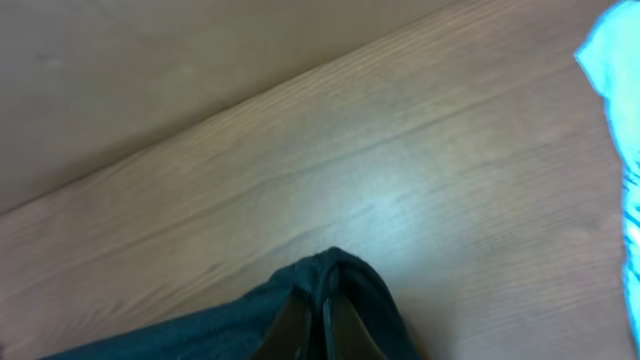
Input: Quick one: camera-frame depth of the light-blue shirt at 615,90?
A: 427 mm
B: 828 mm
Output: A
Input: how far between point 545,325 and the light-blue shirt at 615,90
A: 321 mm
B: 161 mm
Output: A
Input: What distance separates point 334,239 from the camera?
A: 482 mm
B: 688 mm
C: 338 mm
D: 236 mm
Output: A
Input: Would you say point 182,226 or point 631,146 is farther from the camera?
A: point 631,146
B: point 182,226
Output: B
